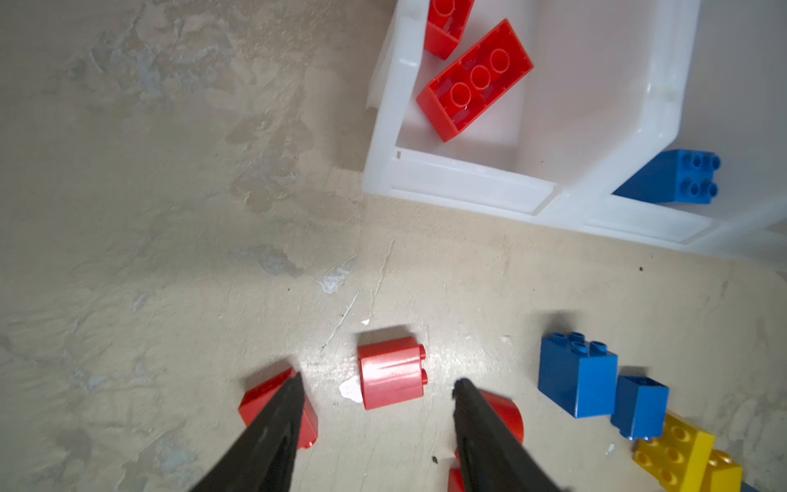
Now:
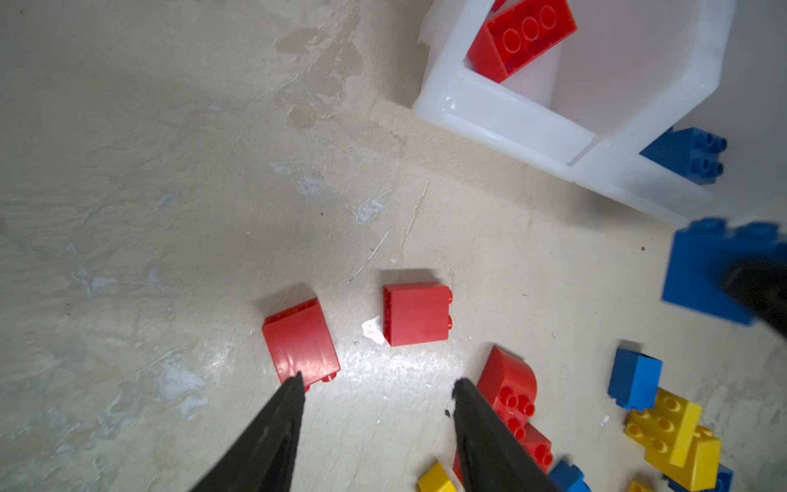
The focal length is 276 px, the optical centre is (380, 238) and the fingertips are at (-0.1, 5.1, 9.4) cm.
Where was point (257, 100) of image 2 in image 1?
[214, 193]
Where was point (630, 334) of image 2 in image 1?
[633, 359]
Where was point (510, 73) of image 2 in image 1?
[461, 129]
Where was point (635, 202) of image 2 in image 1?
[617, 235]
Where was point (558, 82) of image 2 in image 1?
[524, 119]
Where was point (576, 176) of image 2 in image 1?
[543, 222]
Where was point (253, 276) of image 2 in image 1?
[230, 356]
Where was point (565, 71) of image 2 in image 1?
[528, 108]
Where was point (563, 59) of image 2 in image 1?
[526, 95]
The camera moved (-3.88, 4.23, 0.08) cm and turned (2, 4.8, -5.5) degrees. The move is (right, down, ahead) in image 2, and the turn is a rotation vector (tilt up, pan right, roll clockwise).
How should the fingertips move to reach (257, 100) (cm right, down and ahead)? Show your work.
Match in image 1: (214, 193)
Lens distortion: small
Corrected for the turn = (214, 193) rotated by (-2, -4.8, 5.5) degrees = (187, 183)
Parallax in y = 183 − 100 = 83 px
Pixels from centre = 183 − 238 = -55 px
Depth = (focal length × move down − pixels from centre × move ahead) / parallax = (276 × 4.23 − (-55) × 0.08) / 83 = (1167.48 − (-4.4)) / 83 = 1171.88 / 83 = 14.1 cm
Right of the camera ≈ -6.3 cm
Down from the camera ≈ -6.6 cm
Offset = (right, down, depth) − fingertips = (-6.3, -6.6, 14.1) − (-0.1, 5.1, 9.4) = (-6.2, -11.7, 4.7) cm
Would the fingertips close on that exact spot? no
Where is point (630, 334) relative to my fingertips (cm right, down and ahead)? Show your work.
Match in image 1: (633, 359)
Lens distortion: small
Corrected for the turn = (633, 359) rotated by (-2, -4.8, 5.5) degrees = (585, 384)
Parallax in y = 384 − 334 = 50 px
Pixels from centre = 384 − 238 = 146 px
Depth = (focal length × move down − pixels from centre × move ahead) / parallax = (276 × 4.23 − 146 × 0.08) / 50 = (1167.48 − 11.68) / 50 = 1155.8 / 50 = 23.1 cm
Right of the camera ≈ 21.0 cm
Down from the camera ≈ 7.6 cm
Offset = (right, down, depth) − fingertips = (21.0, 7.6, 23.1) − (-0.1, 5.1, 9.4) = (21.1, 2.5, 13.7) cm
Would the fingertips close on that exact spot? no
